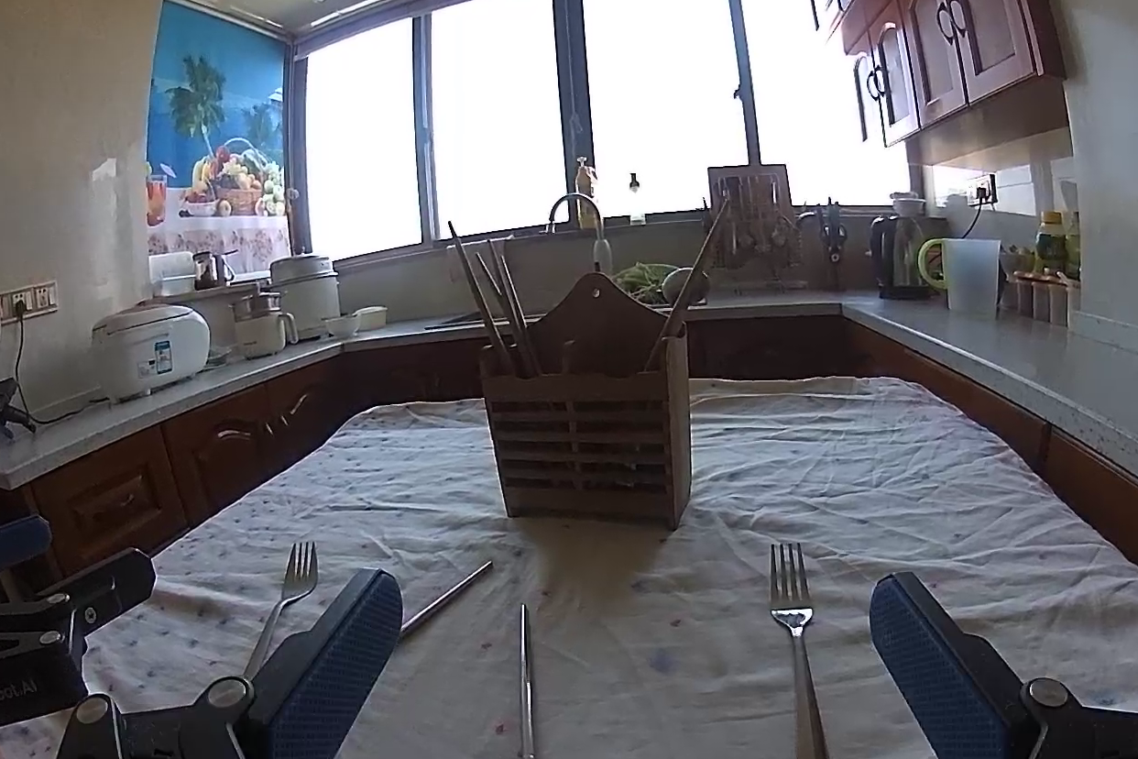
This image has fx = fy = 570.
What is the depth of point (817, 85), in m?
1.839
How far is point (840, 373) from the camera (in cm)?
137.3
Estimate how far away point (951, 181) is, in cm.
163.2
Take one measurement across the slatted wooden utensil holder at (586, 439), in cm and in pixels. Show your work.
True span ≈ 18.9 cm
Edge pixels: (581, 279), (589, 517)
Apparent span = sqrt((589 - 581)^2 + (517 - 279)^2) = 238 px
